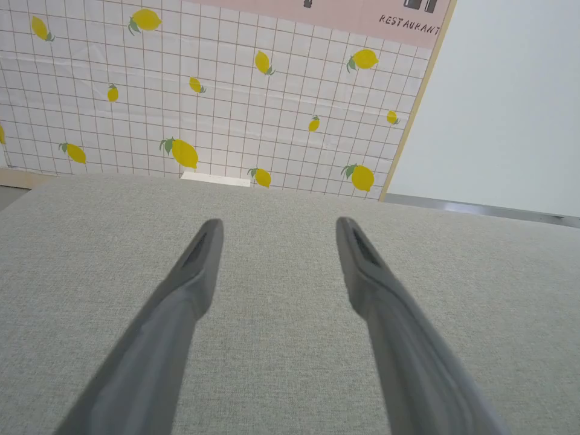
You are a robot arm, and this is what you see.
I'm trying to figure out if the spot at [348, 45] or the spot at [59, 383] is closer to the camera. Which?
A: the spot at [59, 383]
B: the spot at [348, 45]
A
What's the straight distance from the spot at [64, 225] over to the spot at [418, 183]?
A: 2224 mm
B: 1230 mm
C: 4018 mm
D: 7262 mm
B
Which sits in front relative to the camera, the spot at [292, 397] or the spot at [559, 294]?
A: the spot at [292, 397]
B: the spot at [559, 294]
A
